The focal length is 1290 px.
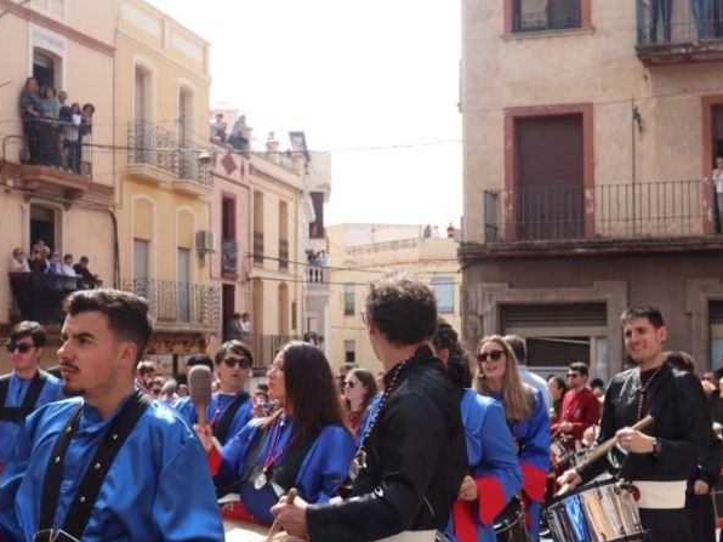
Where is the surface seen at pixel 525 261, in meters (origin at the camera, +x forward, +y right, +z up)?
(23.85, 3.02, 0.17)

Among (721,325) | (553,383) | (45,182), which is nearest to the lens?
(553,383)

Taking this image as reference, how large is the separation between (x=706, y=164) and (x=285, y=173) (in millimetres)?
24214

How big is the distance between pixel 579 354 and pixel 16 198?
41.6ft

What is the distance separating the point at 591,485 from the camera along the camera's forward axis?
624 cm

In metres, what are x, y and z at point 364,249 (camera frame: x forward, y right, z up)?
(63.26, 0.14, 1.05)

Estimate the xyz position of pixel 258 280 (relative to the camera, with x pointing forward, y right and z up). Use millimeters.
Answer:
(43478, -3470, -336)

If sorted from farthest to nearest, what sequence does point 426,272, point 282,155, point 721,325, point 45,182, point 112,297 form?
point 426,272, point 282,155, point 45,182, point 721,325, point 112,297

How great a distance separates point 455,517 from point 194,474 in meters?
2.08

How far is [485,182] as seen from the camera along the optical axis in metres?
24.2

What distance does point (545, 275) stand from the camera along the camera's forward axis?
23751mm

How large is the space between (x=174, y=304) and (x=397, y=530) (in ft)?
101

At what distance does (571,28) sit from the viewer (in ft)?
78.2

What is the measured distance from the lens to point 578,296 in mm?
23526

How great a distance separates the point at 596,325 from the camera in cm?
2357

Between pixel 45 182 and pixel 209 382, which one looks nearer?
pixel 209 382

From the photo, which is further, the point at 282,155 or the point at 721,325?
the point at 282,155

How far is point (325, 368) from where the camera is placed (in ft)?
20.3

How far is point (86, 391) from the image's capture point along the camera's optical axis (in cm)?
403

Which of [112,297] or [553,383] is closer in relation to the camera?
[112,297]

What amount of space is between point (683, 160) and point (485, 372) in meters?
15.5

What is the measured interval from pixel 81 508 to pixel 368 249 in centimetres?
5923

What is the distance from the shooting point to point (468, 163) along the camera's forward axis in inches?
958
